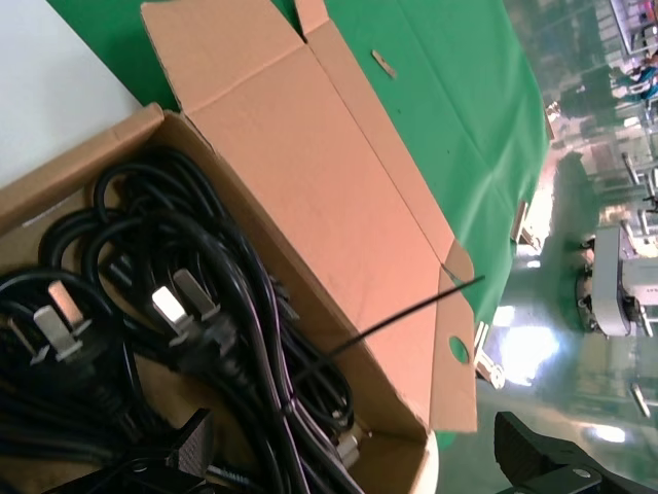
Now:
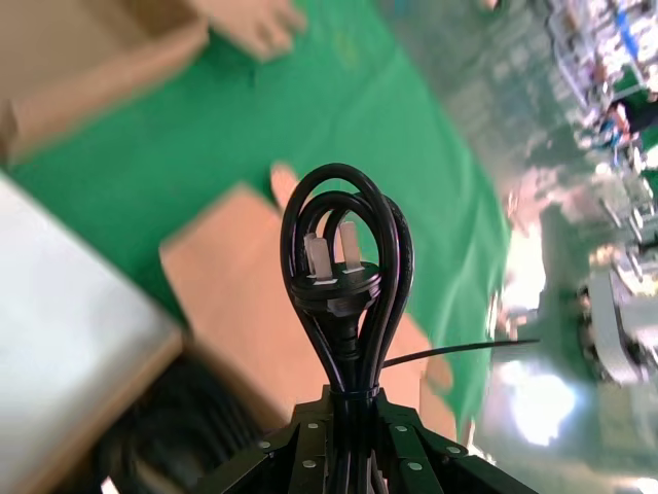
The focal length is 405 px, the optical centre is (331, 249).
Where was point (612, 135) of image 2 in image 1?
[650, 86]
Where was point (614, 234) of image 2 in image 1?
[630, 191]
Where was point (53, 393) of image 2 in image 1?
out of view
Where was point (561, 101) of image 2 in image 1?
[605, 41]
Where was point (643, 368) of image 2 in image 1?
[632, 324]
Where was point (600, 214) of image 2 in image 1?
[620, 170]
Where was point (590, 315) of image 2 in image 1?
[592, 268]
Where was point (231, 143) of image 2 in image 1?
out of view
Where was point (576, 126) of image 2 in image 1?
[614, 71]
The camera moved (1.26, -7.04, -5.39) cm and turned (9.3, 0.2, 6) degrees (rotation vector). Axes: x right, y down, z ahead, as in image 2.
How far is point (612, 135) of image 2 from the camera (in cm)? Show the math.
In image 1: (650, 86)
Lens distortion: small
With the camera's turn undone = (650, 86) rotated by (-9.3, -0.2, -6) degrees = (616, 129)
Shift in y = 129 - 135 = -6 px, too small to triangulate
Estimated depth ≈ 512.1 cm
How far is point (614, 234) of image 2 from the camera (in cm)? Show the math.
In image 1: (630, 191)
Lens distortion: small
With the camera's turn undone = (630, 191) rotated by (-9.3, -0.2, -6) degrees = (619, 227)
Shift in y = 227 - 234 = -7 px, too small to triangulate
Estimated depth ≈ 447.9 cm
